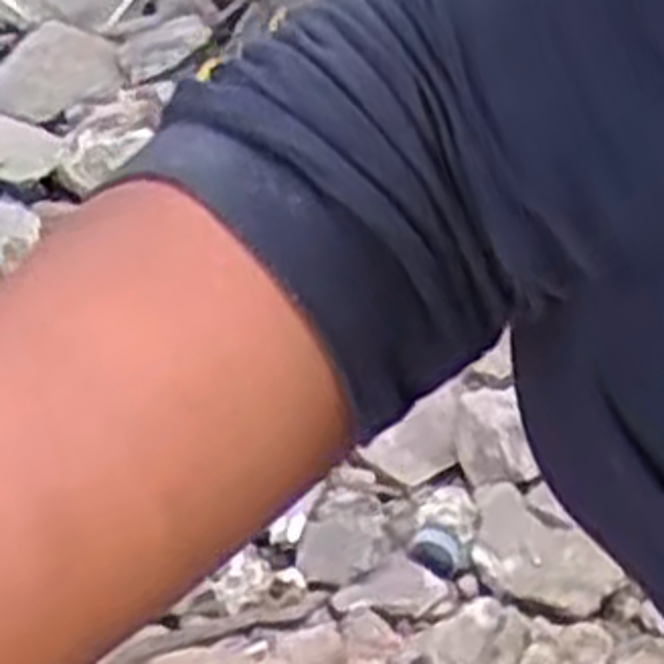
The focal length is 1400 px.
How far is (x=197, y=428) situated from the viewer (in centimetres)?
27.7

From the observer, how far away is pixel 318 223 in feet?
0.950

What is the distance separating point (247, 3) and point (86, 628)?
1.360 meters

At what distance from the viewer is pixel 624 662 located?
30.02 inches

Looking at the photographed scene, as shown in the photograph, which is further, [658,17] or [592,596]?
[592,596]

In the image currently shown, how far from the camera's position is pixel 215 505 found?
285 mm

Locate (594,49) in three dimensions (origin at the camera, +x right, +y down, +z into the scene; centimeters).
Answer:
(5.4, -5.8, 28.3)

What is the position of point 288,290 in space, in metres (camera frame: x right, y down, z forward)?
(-0.009, -0.008, 0.285)

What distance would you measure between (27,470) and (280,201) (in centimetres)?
7.3

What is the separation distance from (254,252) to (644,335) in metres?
0.104

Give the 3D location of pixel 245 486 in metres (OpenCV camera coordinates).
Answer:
(-0.017, 0.031, 0.289)

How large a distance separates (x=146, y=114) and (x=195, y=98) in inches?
40.90

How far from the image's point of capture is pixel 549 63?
28.8cm

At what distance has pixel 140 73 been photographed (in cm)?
146.1

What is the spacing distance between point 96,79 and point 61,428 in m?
1.240

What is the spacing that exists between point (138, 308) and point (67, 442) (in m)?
0.029

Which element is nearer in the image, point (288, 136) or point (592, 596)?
point (288, 136)

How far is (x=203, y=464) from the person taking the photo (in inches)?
10.98

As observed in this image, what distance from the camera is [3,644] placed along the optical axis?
0.839ft

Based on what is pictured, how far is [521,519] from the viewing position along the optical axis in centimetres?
85.5
